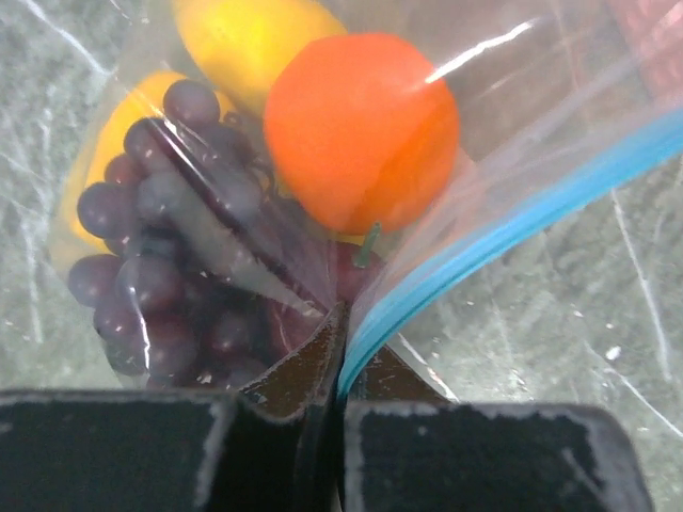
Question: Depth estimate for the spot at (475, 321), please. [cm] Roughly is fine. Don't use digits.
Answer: Twenty-six centimetres.

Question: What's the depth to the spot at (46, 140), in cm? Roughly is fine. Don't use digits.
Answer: Thirty-one centimetres.

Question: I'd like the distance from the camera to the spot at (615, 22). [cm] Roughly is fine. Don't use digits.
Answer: Twenty-three centimetres.

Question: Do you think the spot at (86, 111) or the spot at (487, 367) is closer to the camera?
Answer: The spot at (487, 367).

